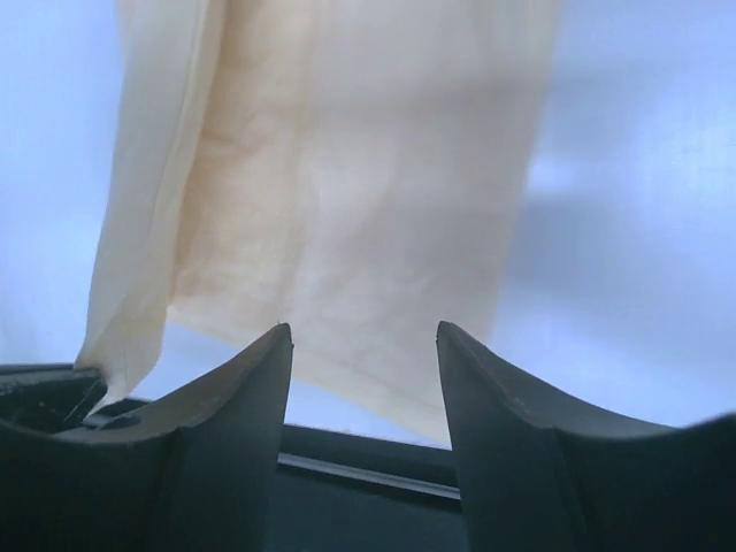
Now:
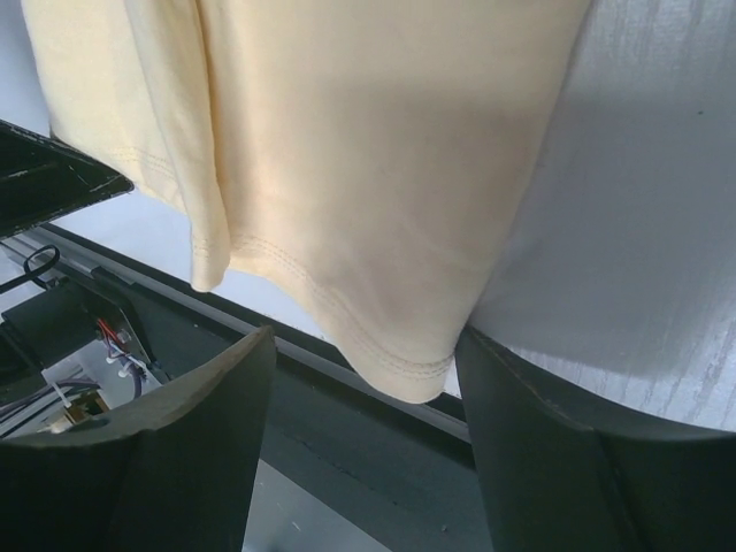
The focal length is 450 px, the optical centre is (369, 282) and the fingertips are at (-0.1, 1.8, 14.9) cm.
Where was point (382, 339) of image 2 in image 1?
[421, 395]
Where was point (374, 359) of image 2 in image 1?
[416, 413]
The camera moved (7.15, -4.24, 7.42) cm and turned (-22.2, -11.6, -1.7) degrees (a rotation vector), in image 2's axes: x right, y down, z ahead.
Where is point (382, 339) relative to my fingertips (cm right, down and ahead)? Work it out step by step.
Same point in image 1: (421, 395)
Lens distortion: small
With the camera's turn undone = (421, 395) rotated by (22.2, 11.6, 1.7) degrees = (515, 221)
Shift in x = 515 - 382 = 133 px
Pixels from centre = 515 - 369 = 146 px
Depth = (focal length * move right - pixels from centre * move ahead) / shift = (450 * 7.15 - 146 * 7.42) / 133 = (3217.5 - 1083.32) / 133 = 2134.18 / 133 = 16.0 cm
Right of the camera = (x - centre x) * depth / focal length = (382 - 369) * 16.0 / 450 = 0.5 cm
Down from the camera = (y - centre y) * depth / focal length = (339 - 282) * 16.0 / 450 = 2.0 cm
From the fingertips = (right, down, depth) - fingertips = (0.5, 2.0, 16.0) - (-0.1, 1.8, 14.9) = (0.6, 0.2, 1.1) cm
Would closing now pinch that exact spot? maybe
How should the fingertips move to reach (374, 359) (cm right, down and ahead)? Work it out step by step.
Same point in image 1: (416, 413)
Lens distortion: small
With the camera's turn undone = (416, 413) rotated by (22.2, 11.6, 1.7) degrees = (508, 239)
Shift in x = 508 - 374 = 134 px
Pixels from centre = 508 - 369 = 139 px
Depth = (focal length * move right - pixels from centre * move ahead) / shift = (450 * 7.15 - 139 * 7.42) / 134 = (3217.5 - 1031.38) / 134 = 2186.12 / 134 = 16.3 cm
Right of the camera = (x - centre x) * depth / focal length = (374 - 369) * 16.3 / 450 = 0.2 cm
Down from the camera = (y - centre y) * depth / focal length = (359 - 282) * 16.3 / 450 = 2.8 cm
From the fingertips = (right, down, depth) - fingertips = (0.2, 2.8, 16.3) - (-0.1, 1.8, 14.9) = (0.3, 1.0, 1.4) cm
Would closing now pinch that exact spot? maybe
